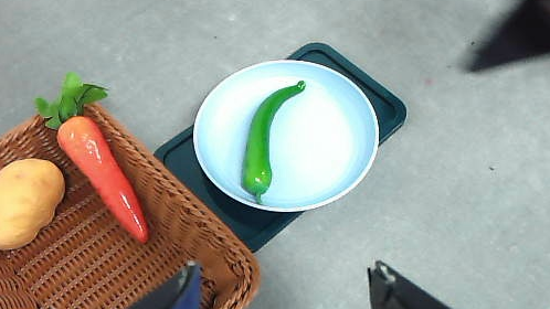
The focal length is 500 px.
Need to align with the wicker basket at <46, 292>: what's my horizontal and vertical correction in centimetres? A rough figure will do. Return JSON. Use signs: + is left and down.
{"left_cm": 22, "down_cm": 19}
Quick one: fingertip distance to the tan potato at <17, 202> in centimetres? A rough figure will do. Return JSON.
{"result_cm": 41}
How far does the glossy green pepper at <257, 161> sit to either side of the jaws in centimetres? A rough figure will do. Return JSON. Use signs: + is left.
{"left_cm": 3}
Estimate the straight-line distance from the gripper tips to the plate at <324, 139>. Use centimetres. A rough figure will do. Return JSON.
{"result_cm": 43}
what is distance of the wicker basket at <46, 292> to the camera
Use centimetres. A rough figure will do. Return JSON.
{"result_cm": 47}
